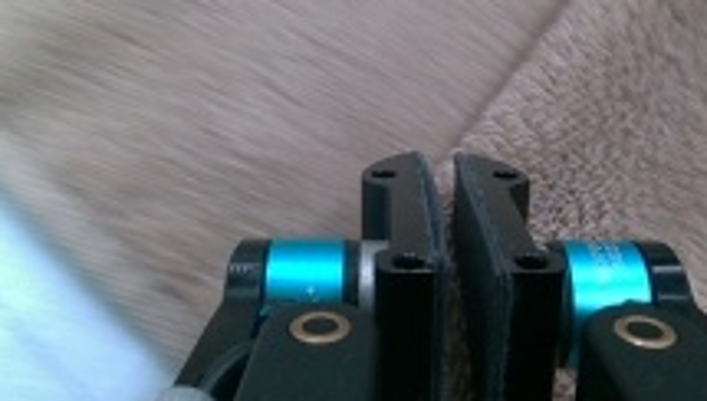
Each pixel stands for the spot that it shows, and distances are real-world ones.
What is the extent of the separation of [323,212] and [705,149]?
0.074 m

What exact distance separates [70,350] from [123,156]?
3.5 cm

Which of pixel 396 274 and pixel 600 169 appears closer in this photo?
pixel 396 274

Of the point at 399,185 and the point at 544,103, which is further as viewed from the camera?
the point at 544,103

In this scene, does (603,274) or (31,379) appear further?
(31,379)

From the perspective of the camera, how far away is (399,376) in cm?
8.0

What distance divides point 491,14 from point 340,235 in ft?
0.193

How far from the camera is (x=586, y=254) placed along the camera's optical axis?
8.2cm

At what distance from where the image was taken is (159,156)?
0.127 metres

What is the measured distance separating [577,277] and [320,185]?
0.057m

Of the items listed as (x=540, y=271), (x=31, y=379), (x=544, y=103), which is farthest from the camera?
(x=544, y=103)

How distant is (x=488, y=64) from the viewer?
0.132 metres

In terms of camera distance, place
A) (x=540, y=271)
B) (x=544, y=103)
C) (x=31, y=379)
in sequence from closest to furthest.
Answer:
(x=540, y=271) → (x=31, y=379) → (x=544, y=103)

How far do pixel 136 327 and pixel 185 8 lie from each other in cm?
6.5

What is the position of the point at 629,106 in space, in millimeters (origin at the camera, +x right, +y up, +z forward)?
(53, 18, 135)

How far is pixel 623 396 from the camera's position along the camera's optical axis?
63mm

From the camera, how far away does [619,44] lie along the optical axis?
0.144m

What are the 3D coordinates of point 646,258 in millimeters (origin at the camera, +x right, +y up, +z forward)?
(34, -7, 81)

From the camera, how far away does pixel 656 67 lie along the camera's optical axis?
0.471 feet

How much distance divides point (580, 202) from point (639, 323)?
0.050m

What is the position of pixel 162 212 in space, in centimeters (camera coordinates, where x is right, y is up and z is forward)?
(-3.2, -0.2, 12.3)

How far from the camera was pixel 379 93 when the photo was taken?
13.6 cm

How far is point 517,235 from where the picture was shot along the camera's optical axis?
84mm
